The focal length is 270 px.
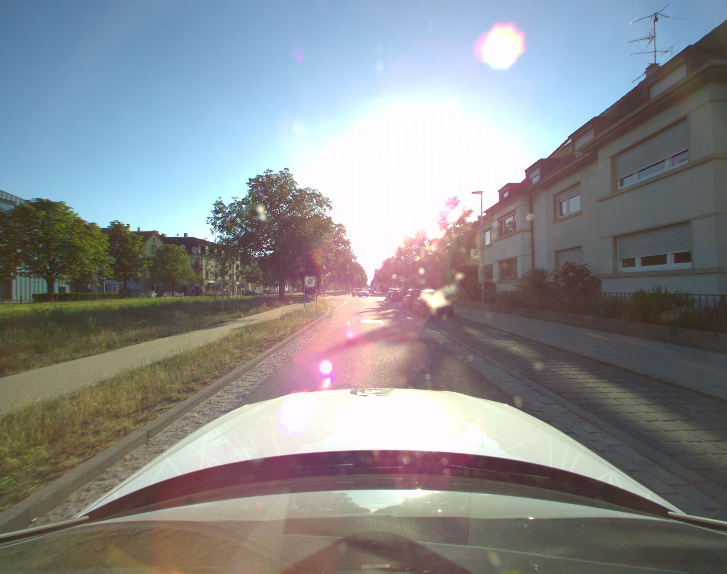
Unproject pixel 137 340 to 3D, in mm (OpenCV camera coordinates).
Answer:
(-6420, 1525, 7551)

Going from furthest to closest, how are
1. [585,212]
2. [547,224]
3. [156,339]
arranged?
[547,224], [585,212], [156,339]

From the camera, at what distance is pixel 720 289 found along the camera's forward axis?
289 inches

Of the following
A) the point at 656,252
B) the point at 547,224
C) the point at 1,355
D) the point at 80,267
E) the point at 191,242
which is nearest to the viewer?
the point at 1,355

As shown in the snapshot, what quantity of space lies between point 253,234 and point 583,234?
22.9 meters

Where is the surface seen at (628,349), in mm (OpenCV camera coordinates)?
(5743, 1404, 6002)

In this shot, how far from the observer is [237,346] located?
22.8ft

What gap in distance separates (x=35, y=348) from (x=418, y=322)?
38.3ft

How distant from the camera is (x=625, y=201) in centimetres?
983

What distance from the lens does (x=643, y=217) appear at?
30.2 ft

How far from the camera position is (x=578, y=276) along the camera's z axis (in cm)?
1176

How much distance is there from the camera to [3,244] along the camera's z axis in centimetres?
2426

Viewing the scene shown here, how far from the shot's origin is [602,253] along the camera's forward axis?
1087 cm

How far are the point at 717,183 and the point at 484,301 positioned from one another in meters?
11.8

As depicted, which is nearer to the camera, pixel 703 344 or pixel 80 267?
pixel 703 344

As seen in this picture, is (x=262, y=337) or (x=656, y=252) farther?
(x=656, y=252)

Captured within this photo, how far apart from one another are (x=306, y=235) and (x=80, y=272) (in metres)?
22.9

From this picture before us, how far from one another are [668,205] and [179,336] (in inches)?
623

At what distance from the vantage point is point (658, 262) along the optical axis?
32.9ft

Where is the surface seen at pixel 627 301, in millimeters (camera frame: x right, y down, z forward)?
(7158, 446, 7534)

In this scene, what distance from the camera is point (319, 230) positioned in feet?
76.7

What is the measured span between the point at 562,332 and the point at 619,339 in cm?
134

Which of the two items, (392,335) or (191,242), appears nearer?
(392,335)
